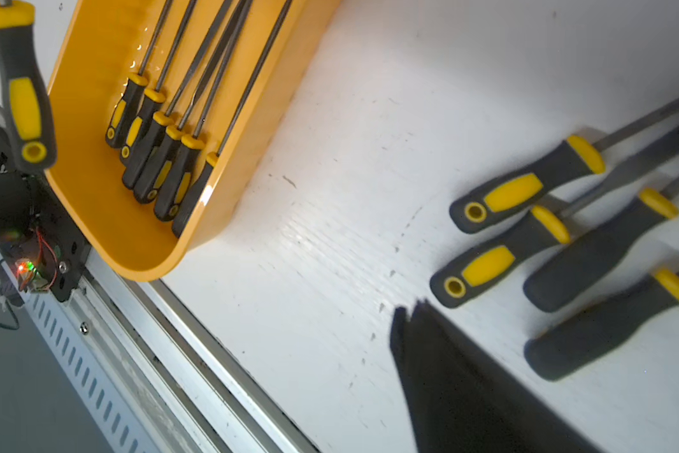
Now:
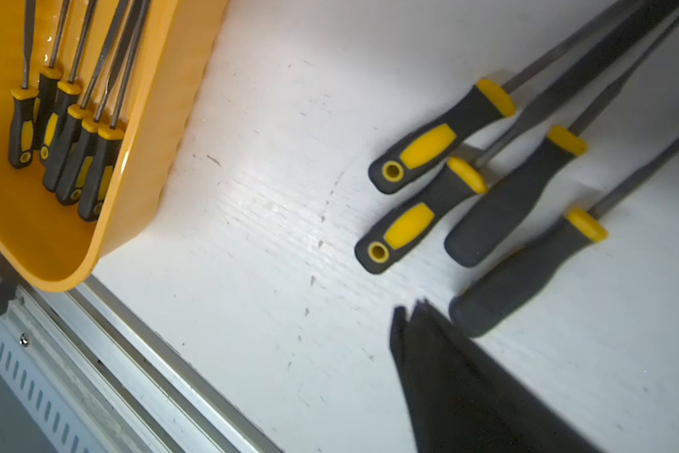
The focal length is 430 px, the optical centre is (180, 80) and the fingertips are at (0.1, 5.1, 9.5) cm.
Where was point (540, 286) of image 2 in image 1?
[621, 340]
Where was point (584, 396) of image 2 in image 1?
out of view
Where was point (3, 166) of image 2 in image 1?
[88, 160]
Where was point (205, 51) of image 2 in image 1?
[295, 79]
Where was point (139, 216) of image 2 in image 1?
[215, 223]
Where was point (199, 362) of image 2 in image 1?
[257, 371]
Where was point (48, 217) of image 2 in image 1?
[126, 212]
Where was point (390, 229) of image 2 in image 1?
[468, 266]
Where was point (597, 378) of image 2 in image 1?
[675, 440]
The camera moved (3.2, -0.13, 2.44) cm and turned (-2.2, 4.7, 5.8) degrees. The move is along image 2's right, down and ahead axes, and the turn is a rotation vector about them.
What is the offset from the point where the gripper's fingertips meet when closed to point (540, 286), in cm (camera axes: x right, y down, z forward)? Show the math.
In image 1: (621, 340)
Lens distortion: small
With the camera's turn undone = (621, 340) rotated by (2.2, -4.7, -5.8) degrees = (567, 260)
Parallax in x = 567 - 540 = 27 px
Pixels from centre = 567 - 180 = 387 px
Depth = (focal length * move right - pixels from centre * move ahead) / parallax = (430 * 3.2 - 387 * 2.44) / 27 = (1376 - 944.28) / 27 = 431.72 / 27 = 16.0 cm
Right of the camera ≈ 13.4 cm
Down from the camera ≈ 7.2 cm
From the fingertips = (right, down, depth) - fingertips = (13.4, 7.2, 16.0) - (0.1, 5.1, 9.5) = (13.3, 2.1, 6.5) cm
Between the fingers? no
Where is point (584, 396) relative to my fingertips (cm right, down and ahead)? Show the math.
In image 1: out of view, so can't triangulate
Depth by eye ≈ 16.0 cm
Right of the camera ≈ 15.1 cm
Down from the camera ≈ 11.0 cm
From the fingertips = (right, down, depth) - fingertips = (15.1, 11.0, 16.0) - (0.1, 5.1, 9.5) = (15.0, 5.9, 6.5) cm
Between the fingers? no
